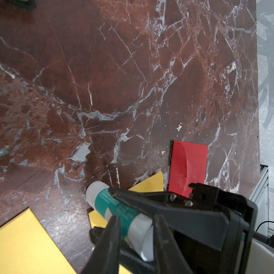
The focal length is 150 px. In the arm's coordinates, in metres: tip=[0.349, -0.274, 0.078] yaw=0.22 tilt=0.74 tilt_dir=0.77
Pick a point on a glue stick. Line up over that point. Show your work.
Glue stick: at (107, 204)
Where the gripper would land: (127, 215)
Offset right in the picture ≈ 0.000 m
Offset up in the picture ≈ -0.005 m, ignoring height (the point only appears above the landing spot because of the viewpoint)
Picture right, in the arm's axes = (cos(yaw), sin(yaw)) = (cos(0.22), sin(0.22)) = (0.976, 0.218)
Picture up, in the arm's axes = (-sin(yaw), cos(yaw)) = (-0.218, 0.976)
Move = offset right · picture right + offset up · picture up = 0.000 · (0.976, 0.218) + (-0.005) · (-0.218, 0.976) = (0.001, -0.005) m
Target = tip + move = (0.349, -0.274) + (0.001, -0.005) = (0.350, -0.279) m
Distance to move = √(0.001² + (-0.005)²) = 0.005 m
Already lined up (within 0.02 m)? 0.005 < 0.02, so yes
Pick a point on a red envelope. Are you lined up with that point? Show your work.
Red envelope: at (189, 163)
Where the gripper would land: (127, 215)
Offset right in the picture ≈ 0.174 m
Offset up in the picture ≈ -0.012 m, ignoring height (the point only appears above the landing spot because of the viewpoint)
Picture right, in the arm's axes = (cos(yaw), sin(yaw)) = (cos(0.22), sin(0.22)) = (0.976, 0.218)
Picture up, in the arm's axes = (-sin(yaw), cos(yaw)) = (-0.218, 0.976)
Move = offset right · picture right + offset up · picture up = 0.174 · (0.976, 0.218) + (-0.012) · (-0.218, 0.976) = (0.172, 0.026) m
Target = tip + move = (0.349, -0.274) + (0.172, 0.026) = (0.521, -0.248) m
Distance to move = √(0.172² + 0.026²) = 0.174 m
Lined up (within 0.02 m)? 0.174 ≥ 0.02, so no
